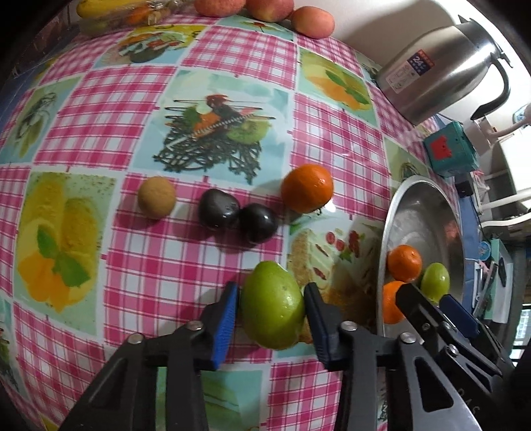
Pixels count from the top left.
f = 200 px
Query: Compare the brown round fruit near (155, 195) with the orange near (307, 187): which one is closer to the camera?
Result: the brown round fruit
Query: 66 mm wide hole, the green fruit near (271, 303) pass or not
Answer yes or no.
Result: yes
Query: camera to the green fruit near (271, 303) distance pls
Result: 4 in
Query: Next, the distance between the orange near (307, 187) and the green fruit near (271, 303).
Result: 3 in
